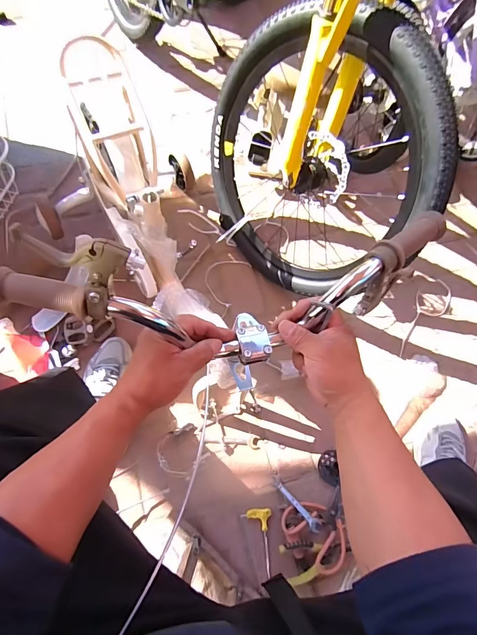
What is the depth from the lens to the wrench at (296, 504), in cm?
79.3
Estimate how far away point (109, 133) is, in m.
0.632
